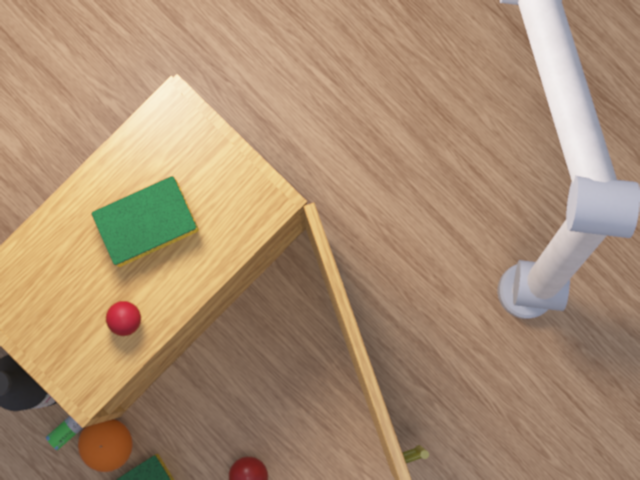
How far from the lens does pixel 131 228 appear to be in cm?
168.8

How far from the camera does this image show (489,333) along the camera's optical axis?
2037 mm

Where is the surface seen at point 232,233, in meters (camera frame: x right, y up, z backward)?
(-0.107, 0.008, -1.726)

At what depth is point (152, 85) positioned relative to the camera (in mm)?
2068

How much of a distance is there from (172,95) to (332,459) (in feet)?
1.98

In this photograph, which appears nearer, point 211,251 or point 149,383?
point 211,251

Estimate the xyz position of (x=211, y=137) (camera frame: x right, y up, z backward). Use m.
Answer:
(-0.134, 0.126, -1.736)

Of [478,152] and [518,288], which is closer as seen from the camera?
[518,288]

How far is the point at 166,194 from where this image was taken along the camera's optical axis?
5.551ft

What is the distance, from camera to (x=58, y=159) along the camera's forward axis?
2.06 m

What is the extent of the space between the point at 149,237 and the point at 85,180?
11.8 centimetres

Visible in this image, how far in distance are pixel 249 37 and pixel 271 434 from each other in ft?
1.91

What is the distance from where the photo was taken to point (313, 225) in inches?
67.97

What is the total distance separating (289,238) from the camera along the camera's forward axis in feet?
6.68

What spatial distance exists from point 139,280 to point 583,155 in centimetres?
56.2

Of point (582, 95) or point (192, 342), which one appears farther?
point (192, 342)

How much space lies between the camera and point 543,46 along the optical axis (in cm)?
155.7
